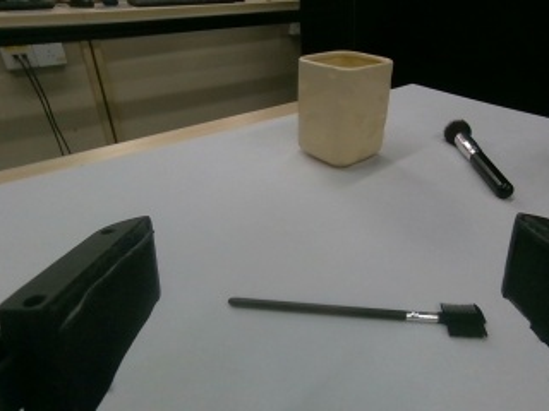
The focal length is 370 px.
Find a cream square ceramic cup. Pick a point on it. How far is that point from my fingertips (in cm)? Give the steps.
Where the fingertips would meet: at (327, 227), depth: about 11.2 cm
Cream square ceramic cup: at (345, 77), depth: about 35.1 cm
Forward = object depth - fingertip depth = 35.1 - 11.2 = 23.9 cm
Right of the fingertips: about 4.0 cm
Down from the fingertips: about -12.7 cm
Distance = sqrt(forward^2 + right^2 + down^2) = sqrt(23.9^2 + 4.0^2 + (-12.7)^2) = 27.4 cm
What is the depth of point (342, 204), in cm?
34.7
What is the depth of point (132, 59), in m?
1.368
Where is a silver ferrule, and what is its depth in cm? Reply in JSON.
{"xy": [465, 144], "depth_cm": 43.3}
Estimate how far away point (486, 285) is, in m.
0.260
